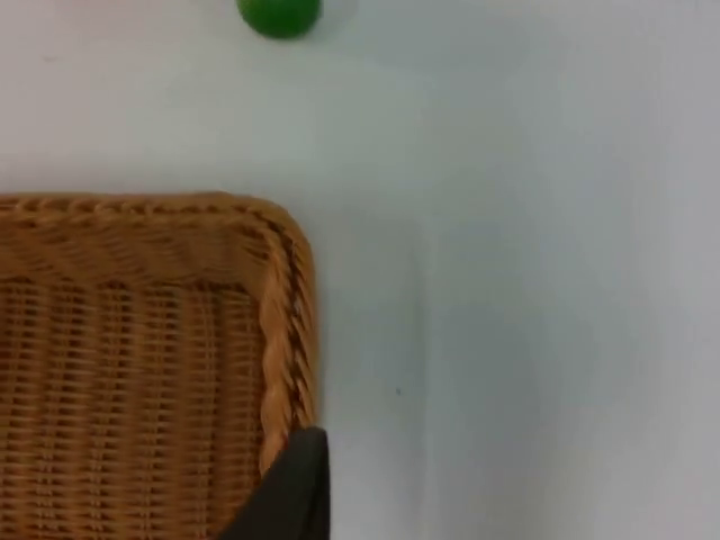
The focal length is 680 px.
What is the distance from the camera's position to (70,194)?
30.9 centimetres

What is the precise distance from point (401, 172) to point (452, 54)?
0.249 ft

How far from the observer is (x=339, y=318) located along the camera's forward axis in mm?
355

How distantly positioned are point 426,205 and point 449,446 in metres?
0.13

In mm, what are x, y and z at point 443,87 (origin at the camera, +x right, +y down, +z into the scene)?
(47, -113, 382)

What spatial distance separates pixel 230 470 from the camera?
0.33 metres

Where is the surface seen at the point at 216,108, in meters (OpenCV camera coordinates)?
(-0.079, -0.101, 0.384)

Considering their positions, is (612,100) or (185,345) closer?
(185,345)

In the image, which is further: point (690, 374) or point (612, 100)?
point (612, 100)

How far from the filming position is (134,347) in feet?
1.14

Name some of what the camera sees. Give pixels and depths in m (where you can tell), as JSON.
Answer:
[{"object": "green ball", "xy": [279, 15]}, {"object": "bench", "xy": [506, 281], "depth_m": 0.356}, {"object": "basket", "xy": [277, 339], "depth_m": 0.308}]

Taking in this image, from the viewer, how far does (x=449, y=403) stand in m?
0.34

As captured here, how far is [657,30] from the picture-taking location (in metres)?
0.39

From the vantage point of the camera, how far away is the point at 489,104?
0.38 metres

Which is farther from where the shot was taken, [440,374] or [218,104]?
[218,104]

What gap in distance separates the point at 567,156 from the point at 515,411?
139 millimetres

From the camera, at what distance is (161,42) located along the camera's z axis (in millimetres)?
394

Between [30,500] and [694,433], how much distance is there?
1.058ft
